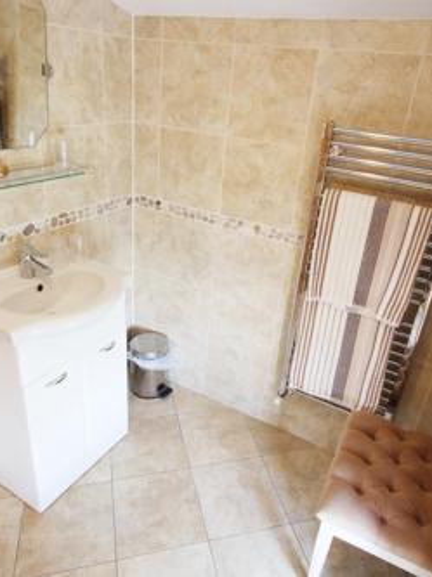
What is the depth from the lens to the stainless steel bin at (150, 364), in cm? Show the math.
Opposite edges: (148, 329), (151, 398)
Real size parallel to the image plane ≈ 35.9 cm
Size in the image = √((151 − 148)² + (398 − 329)²) = 69 px
Focal length ≈ 450 px
Depth = focal length × real size / size in the image = 450 × 35.9 / 69 = 234.1 cm
